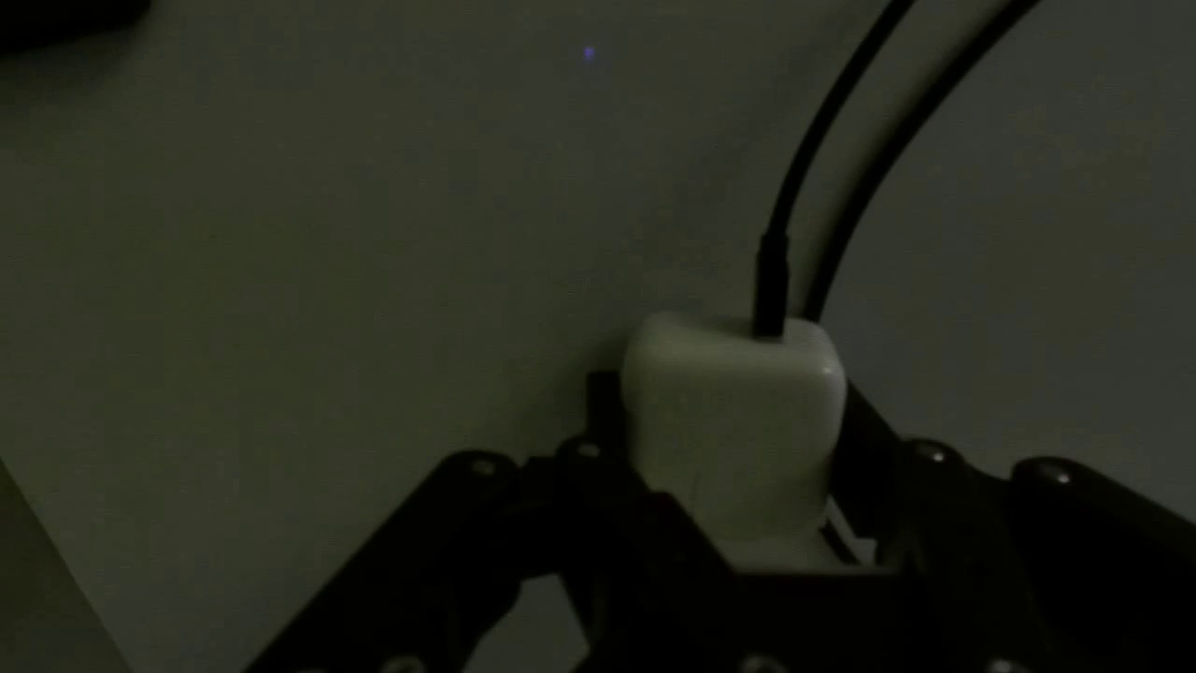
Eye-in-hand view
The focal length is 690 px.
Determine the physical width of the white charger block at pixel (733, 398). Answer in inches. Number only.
1.6

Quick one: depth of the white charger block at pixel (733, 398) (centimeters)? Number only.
13.7

